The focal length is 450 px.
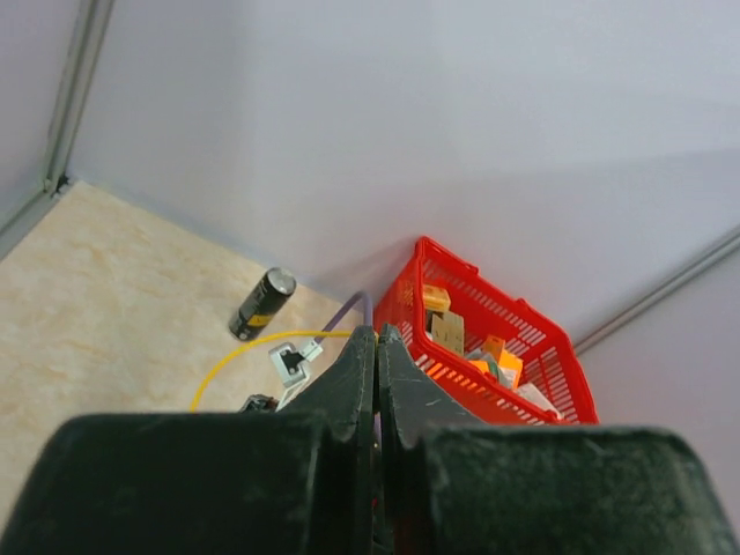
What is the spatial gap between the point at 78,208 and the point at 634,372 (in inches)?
46.43

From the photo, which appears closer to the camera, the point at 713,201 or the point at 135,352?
the point at 135,352

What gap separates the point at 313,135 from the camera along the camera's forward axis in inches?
31.40

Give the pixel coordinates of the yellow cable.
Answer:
(236, 352)

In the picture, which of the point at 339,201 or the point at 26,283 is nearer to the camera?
the point at 26,283

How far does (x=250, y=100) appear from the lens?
75.3cm

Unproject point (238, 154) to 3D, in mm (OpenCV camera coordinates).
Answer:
(-248, -224, 815)

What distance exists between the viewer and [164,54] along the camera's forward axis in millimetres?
702

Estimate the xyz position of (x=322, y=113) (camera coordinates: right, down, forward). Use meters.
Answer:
(-0.093, -0.282, 0.773)

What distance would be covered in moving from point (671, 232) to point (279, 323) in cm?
84.4

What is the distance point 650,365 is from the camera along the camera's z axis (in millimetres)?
996

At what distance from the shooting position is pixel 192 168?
0.828m

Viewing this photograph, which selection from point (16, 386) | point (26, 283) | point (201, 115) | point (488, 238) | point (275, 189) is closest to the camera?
point (16, 386)

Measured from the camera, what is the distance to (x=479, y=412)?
81.0cm

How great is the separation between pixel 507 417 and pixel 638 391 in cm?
39.4

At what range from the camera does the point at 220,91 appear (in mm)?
743

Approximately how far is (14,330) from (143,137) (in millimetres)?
379

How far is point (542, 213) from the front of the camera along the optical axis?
0.918m
